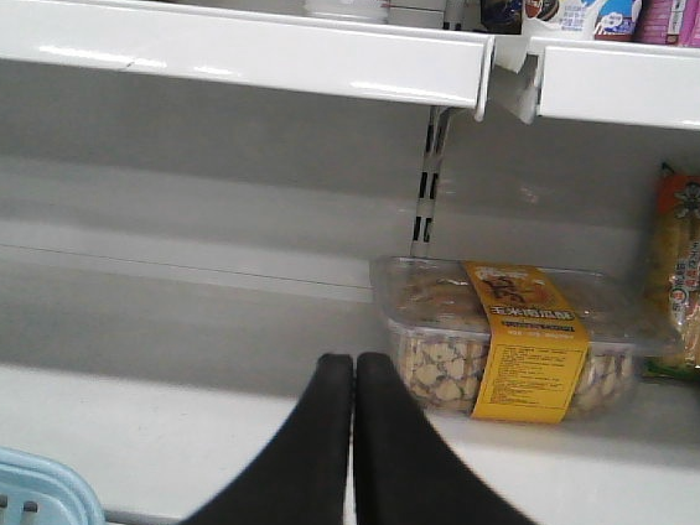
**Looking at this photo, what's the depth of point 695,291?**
That's 573 millimeters.

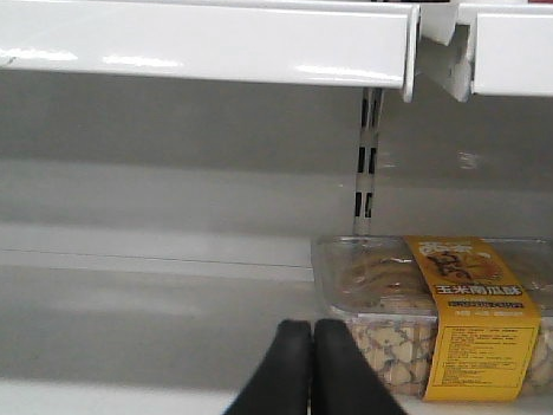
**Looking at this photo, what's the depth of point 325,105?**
That's 586 millimeters.

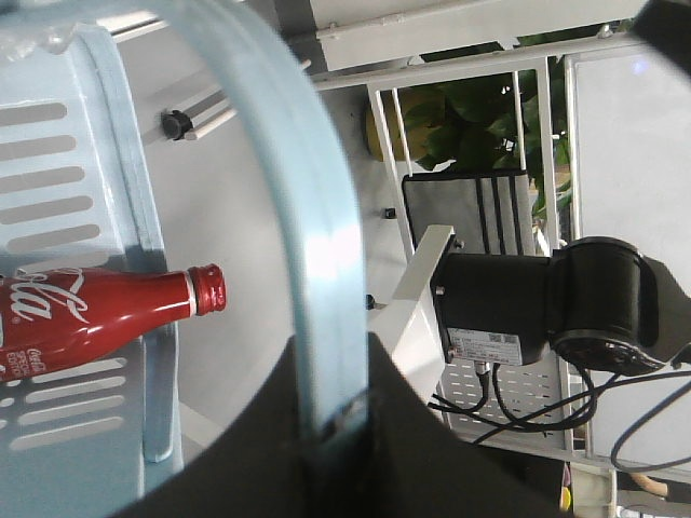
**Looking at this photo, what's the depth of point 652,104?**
That's 886 millimeters.

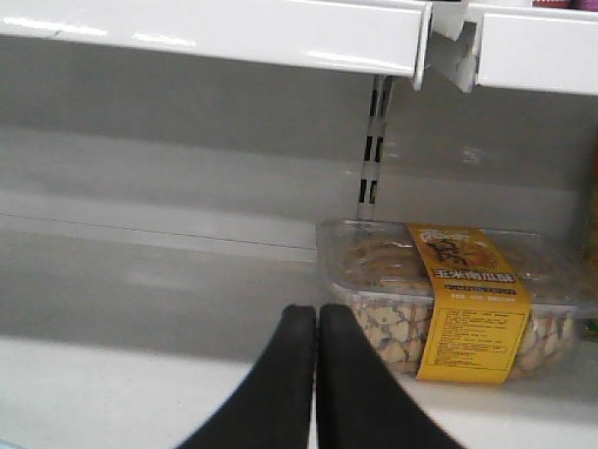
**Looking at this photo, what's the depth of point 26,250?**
That's 665 millimeters.

